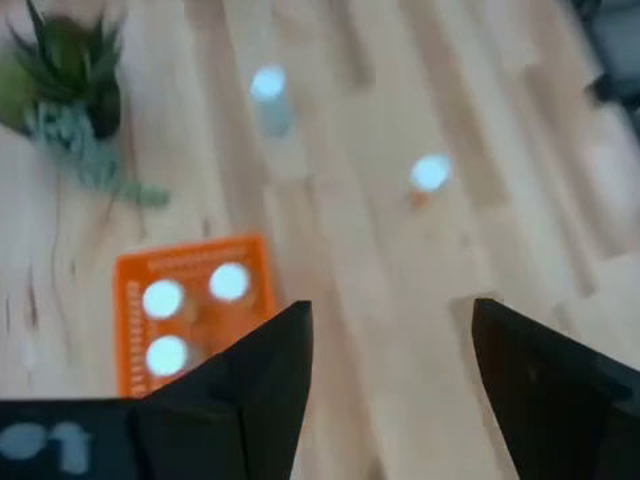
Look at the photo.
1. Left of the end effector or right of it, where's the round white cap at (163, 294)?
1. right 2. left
2
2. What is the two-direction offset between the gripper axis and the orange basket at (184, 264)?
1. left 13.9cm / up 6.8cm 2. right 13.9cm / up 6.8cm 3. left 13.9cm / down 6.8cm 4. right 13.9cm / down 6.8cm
3
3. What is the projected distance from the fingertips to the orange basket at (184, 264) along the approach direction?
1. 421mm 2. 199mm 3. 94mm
2
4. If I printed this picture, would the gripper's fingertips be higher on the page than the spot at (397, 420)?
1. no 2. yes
2
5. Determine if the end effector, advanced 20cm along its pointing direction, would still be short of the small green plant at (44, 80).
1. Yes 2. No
1
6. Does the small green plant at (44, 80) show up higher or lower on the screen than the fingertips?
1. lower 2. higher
2
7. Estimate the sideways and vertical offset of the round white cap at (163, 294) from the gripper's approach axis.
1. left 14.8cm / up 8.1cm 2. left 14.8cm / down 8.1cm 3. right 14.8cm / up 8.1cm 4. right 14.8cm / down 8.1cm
2
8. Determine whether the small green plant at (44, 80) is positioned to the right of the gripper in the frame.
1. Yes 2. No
2
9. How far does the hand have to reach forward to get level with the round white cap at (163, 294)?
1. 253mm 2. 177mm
2
